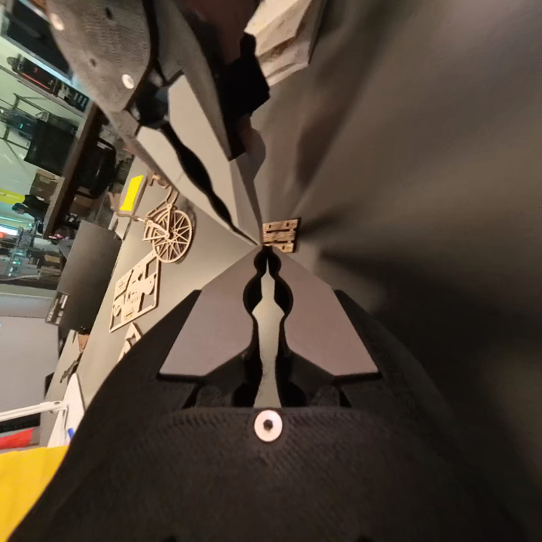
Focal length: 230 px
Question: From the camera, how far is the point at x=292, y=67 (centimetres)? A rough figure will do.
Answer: It's about 21 centimetres away.

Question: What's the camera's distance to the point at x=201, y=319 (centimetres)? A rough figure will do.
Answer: The depth is 8 centimetres.

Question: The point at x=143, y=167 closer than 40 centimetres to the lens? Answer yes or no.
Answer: No.

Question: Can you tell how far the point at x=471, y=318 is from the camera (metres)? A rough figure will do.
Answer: Maybe 0.10 metres.

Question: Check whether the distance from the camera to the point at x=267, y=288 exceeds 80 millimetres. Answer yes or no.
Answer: Yes.

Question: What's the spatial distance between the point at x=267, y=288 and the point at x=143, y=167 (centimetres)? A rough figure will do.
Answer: Approximately 47 centimetres.

